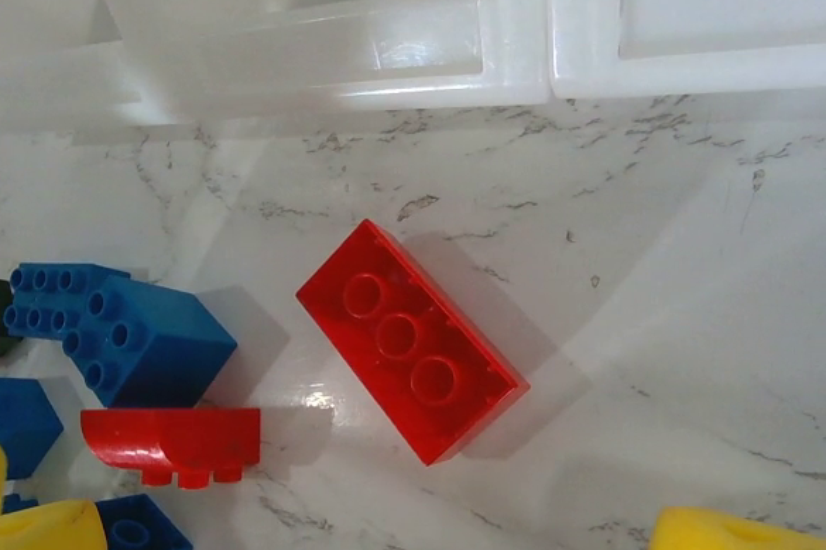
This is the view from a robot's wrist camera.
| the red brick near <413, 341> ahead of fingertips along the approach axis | 66 mm. |
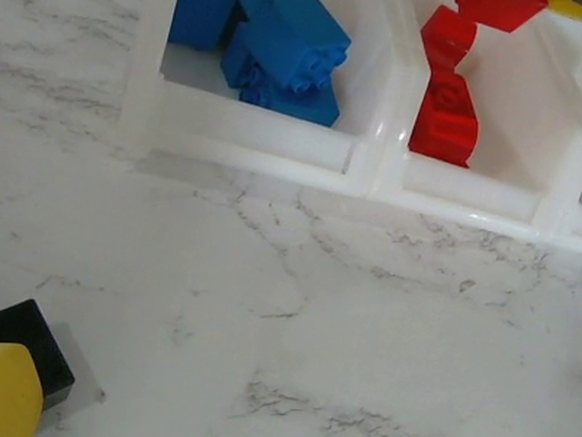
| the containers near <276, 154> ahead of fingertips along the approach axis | 168 mm. |
